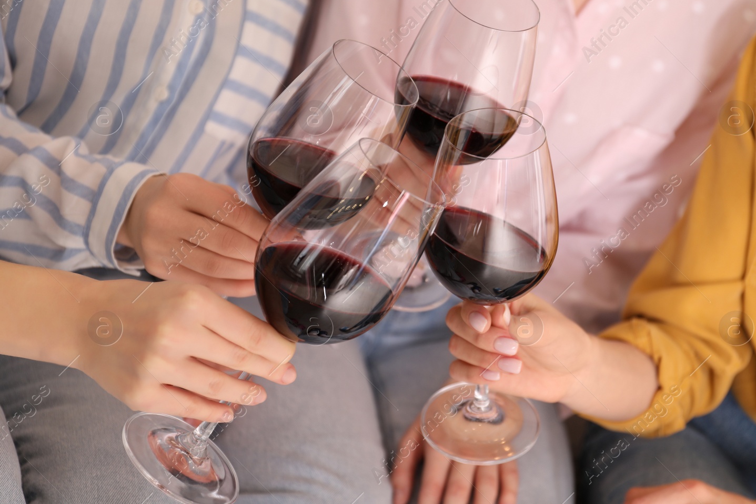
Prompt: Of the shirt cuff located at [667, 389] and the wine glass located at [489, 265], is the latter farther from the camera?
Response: no

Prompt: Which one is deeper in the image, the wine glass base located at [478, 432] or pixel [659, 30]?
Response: Pixel [659, 30], I'd say.

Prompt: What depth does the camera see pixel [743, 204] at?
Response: Around 73.7 cm.

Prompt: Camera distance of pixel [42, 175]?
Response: Close to 63.3 cm.

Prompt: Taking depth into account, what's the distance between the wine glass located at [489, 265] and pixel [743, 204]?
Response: Somewhere around 29.3 cm.

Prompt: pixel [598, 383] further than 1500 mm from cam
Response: no

